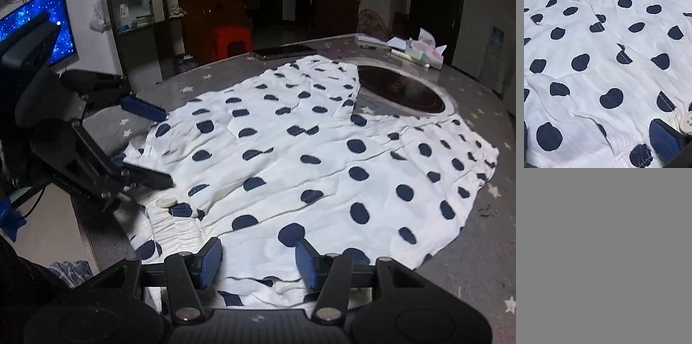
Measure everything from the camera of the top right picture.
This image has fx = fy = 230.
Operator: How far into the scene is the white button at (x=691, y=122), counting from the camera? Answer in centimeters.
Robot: 16.1 centimeters, roughly.
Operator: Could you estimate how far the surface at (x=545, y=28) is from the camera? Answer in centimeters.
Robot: I'd say 28.4 centimeters.
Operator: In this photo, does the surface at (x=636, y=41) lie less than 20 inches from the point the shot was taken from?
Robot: Yes.
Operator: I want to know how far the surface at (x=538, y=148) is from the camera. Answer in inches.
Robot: The depth is 6.3 inches.
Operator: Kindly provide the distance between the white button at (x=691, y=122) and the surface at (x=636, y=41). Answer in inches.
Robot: Around 4.5 inches.
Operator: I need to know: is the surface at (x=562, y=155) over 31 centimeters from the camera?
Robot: No.
